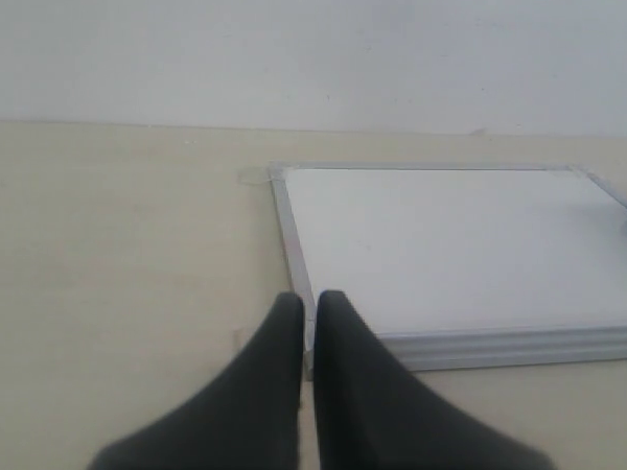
how far behind the spot at pixel (343, 378), depth-wise, is the whiteboard at (450, 240)?
Answer: Approx. 39.1 centimeters
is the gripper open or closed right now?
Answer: it's almost closed, with just a thin gap between the fingers.
Estimate how far from the lens the spot at pixel (257, 396) is.
Answer: Approx. 7.3 centimeters
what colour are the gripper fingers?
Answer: black
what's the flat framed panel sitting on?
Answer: a light wooden-looking tabletop
